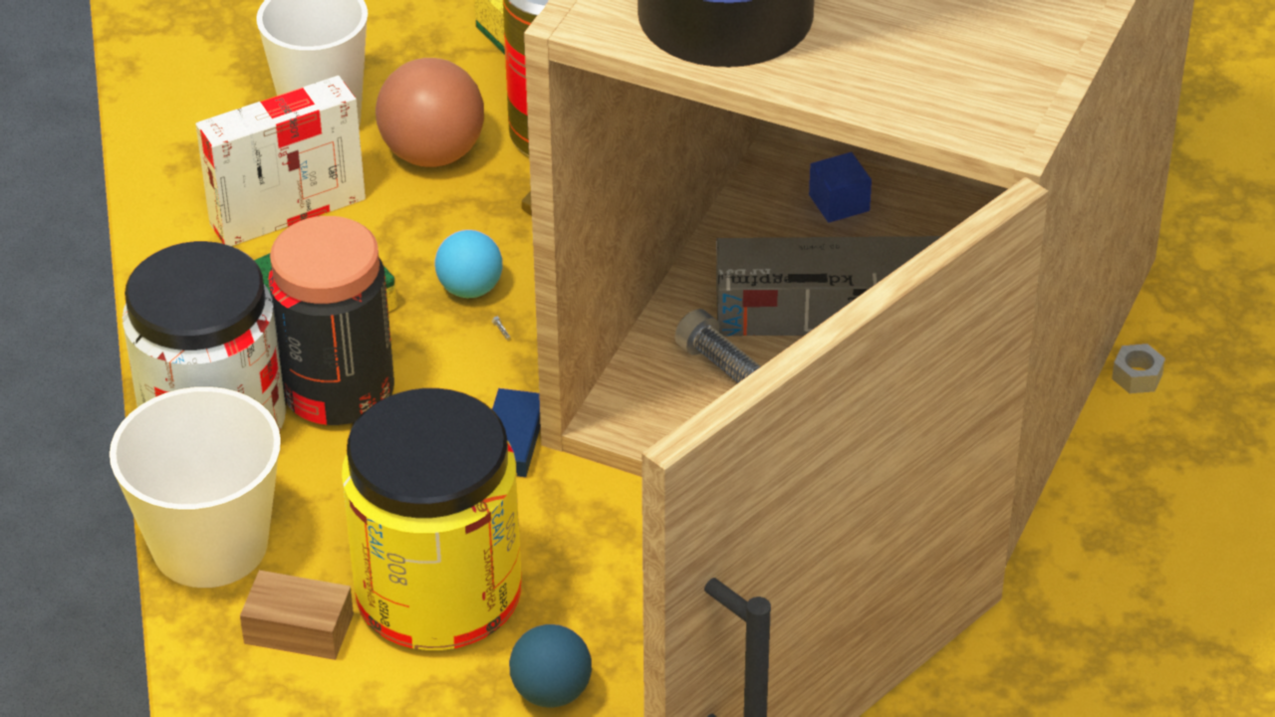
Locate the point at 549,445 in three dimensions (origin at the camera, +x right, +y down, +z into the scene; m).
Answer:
(-0.049, 0.049, 1.720)

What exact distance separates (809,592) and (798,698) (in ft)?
0.25

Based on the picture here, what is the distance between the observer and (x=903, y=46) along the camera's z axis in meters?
1.51

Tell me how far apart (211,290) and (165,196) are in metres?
0.23

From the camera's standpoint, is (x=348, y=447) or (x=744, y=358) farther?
(x=744, y=358)

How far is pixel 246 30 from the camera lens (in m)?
1.99

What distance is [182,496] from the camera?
168.0 cm

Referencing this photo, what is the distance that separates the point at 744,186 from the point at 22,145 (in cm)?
165.3

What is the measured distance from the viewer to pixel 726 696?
4.781ft

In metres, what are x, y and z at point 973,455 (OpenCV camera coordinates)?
(0.167, 0.048, 1.520)

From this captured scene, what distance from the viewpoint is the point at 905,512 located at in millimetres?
1497

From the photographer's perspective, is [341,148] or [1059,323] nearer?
[1059,323]

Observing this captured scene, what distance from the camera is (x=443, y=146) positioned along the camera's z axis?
1858mm

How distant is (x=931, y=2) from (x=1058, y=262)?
14.5cm

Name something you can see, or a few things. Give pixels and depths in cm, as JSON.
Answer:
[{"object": "ball", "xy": [550, 665], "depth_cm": 155.9}]

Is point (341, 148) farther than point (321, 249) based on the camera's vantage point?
Yes

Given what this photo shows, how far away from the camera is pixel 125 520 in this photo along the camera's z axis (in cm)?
293.8

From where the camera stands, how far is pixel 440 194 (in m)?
1.88
